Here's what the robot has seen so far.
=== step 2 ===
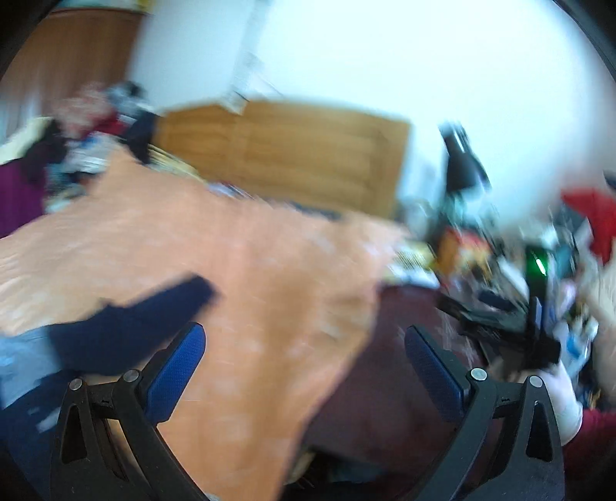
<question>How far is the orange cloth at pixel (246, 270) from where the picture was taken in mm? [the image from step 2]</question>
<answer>It's roughly 531 millimetres from the lens.</answer>
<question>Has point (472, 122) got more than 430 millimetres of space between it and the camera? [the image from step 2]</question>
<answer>Yep.</answer>
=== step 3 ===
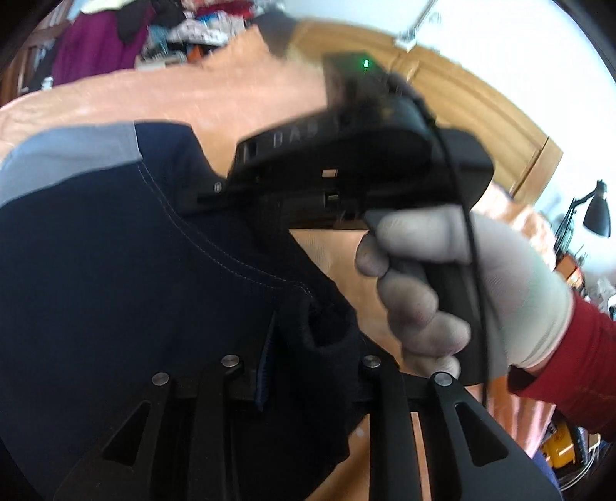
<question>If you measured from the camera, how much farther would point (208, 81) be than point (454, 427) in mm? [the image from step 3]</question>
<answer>Roughly 474 millimetres.</answer>
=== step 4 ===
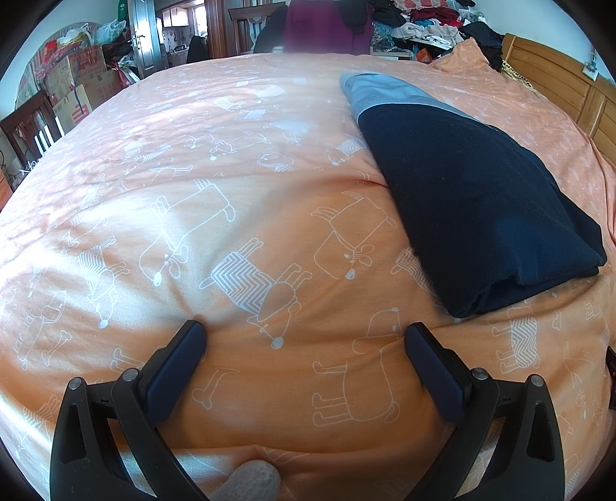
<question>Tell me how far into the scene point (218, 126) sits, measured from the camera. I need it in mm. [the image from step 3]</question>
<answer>327 millimetres from the camera.</answer>
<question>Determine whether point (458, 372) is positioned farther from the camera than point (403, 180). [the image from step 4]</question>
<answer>Nope.</answer>
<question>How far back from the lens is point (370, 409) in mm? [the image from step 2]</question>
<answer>That's 291 millimetres.</answer>
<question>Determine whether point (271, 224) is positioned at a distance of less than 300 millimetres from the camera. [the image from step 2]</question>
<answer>Nope.</answer>
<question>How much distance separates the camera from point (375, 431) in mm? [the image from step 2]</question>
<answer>263 millimetres.</answer>
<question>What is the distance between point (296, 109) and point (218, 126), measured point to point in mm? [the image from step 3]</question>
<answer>It comes to 241 millimetres.</answer>
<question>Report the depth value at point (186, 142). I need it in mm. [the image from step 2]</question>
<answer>It's roughly 1121 millimetres from the lens.</answer>
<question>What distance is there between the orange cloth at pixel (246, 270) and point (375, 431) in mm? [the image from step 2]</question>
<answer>Just about 418 millimetres.</answer>
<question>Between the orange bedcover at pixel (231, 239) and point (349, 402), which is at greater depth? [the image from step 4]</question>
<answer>I'd go with the orange bedcover at pixel (231, 239).</answer>
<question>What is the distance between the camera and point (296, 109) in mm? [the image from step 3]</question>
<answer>487 millimetres.</answer>
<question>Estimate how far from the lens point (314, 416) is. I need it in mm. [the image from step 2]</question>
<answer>About 278 millimetres from the camera.</answer>
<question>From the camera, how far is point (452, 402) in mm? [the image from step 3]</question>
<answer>It's about 51 millimetres away.</answer>
